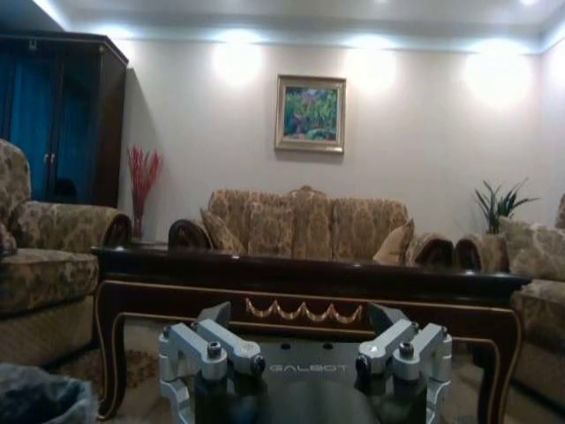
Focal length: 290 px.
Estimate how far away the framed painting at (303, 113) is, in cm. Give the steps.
Physical span ≈ 78.4 cm
Edge pixels: (275, 112), (344, 116)
Span in the image = √((344 − 275)² + (116 − 112)²) = 69 px
Distance = focal length × physical span / span in the image = 290 × 78.4 / 69 = 329.5 cm
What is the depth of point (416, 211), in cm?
314.9
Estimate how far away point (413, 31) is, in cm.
326.1
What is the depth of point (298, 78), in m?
3.284
